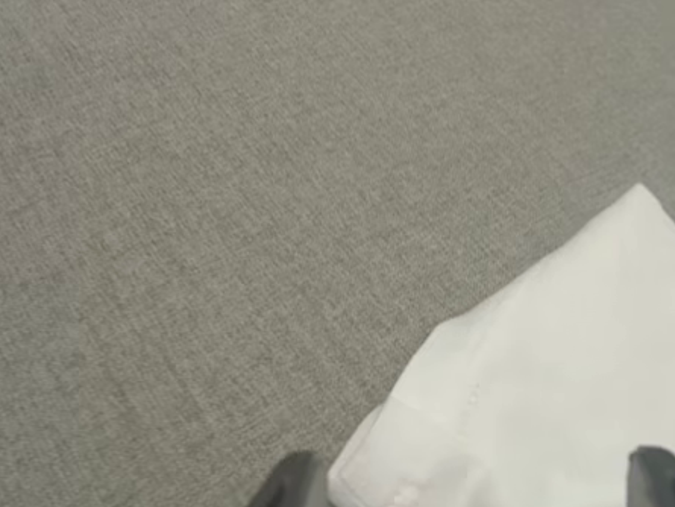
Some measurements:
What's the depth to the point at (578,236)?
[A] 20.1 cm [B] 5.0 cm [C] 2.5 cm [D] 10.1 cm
A
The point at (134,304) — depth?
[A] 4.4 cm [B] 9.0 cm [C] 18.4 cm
C
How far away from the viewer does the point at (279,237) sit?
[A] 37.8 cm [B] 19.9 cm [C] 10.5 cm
B
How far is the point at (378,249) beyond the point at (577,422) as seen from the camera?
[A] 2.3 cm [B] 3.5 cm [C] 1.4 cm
B
